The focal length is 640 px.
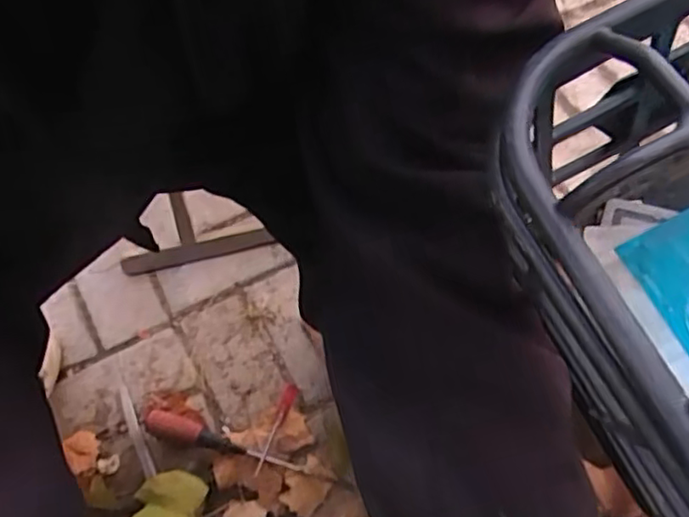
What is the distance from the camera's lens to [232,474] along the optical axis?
31.53 inches

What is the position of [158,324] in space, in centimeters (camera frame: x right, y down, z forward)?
(-25.7, 9.1, 88.8)

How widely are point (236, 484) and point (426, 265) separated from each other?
23.49 inches

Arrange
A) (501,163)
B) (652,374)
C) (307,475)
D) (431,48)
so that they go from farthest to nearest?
(307,475), (431,48), (501,163), (652,374)

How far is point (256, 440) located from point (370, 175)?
0.610m

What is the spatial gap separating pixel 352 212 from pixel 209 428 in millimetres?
601

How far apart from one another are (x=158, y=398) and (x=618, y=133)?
686 mm

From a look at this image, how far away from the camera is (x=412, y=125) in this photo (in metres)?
0.287

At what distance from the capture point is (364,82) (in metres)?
0.282

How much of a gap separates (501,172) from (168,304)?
2.434ft

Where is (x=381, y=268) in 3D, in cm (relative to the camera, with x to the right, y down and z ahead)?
(1.8, 0.5, 30.2)

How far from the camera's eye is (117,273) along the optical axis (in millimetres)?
926

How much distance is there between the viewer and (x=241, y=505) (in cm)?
78.4

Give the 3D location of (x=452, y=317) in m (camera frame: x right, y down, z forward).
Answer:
(0.049, 0.027, 0.293)

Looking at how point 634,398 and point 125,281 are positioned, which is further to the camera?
point 125,281

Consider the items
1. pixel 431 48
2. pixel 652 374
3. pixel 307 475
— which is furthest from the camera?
pixel 307 475

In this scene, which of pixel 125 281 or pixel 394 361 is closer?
pixel 394 361

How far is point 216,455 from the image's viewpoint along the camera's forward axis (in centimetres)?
80.7

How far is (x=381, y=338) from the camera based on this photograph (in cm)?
30.2

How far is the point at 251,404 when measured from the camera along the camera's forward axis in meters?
0.849

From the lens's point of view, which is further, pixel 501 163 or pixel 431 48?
pixel 431 48

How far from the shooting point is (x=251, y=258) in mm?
933

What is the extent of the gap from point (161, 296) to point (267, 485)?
0.990 feet
